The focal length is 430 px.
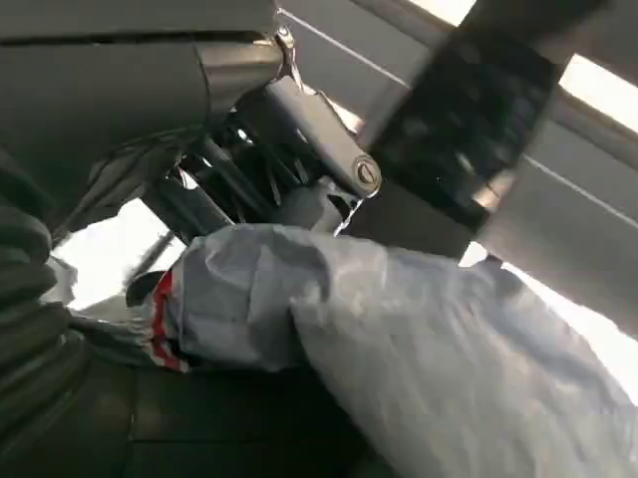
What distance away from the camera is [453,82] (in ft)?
1.290

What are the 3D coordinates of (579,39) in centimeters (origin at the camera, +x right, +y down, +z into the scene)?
(25.1, -19.2, 40.1)

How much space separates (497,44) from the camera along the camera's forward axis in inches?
15.84

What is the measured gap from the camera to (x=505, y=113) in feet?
1.257

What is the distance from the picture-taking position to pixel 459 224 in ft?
1.166

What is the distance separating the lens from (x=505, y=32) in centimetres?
40.6

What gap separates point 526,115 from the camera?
0.382m

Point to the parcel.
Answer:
[438, 349]

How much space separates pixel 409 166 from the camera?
0.371 metres

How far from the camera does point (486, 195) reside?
362mm
